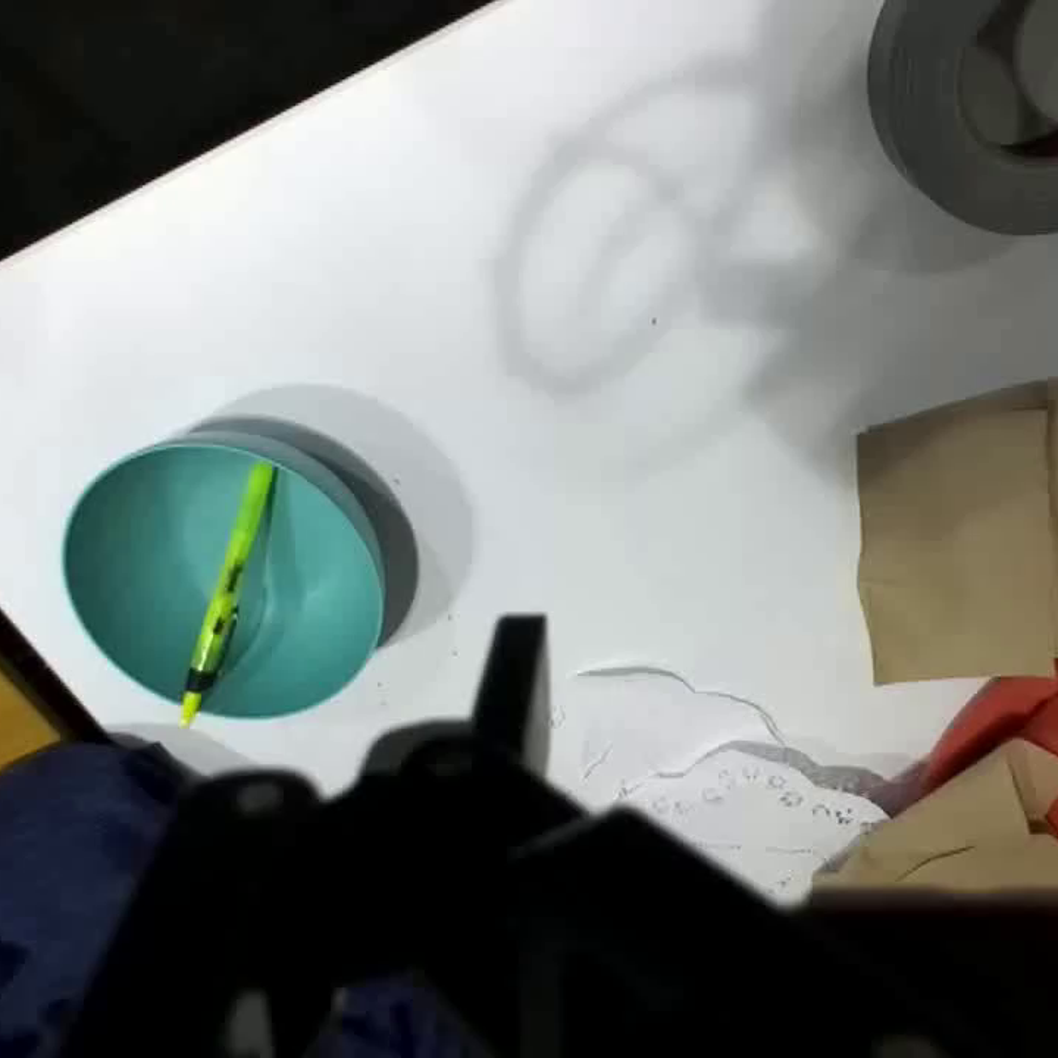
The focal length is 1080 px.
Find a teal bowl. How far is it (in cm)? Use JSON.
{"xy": [150, 519], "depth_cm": 62.6}
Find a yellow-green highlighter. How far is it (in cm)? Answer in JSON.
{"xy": [222, 607], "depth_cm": 62.6}
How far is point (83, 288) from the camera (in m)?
0.57
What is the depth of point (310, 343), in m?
0.59
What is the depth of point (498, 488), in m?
0.63
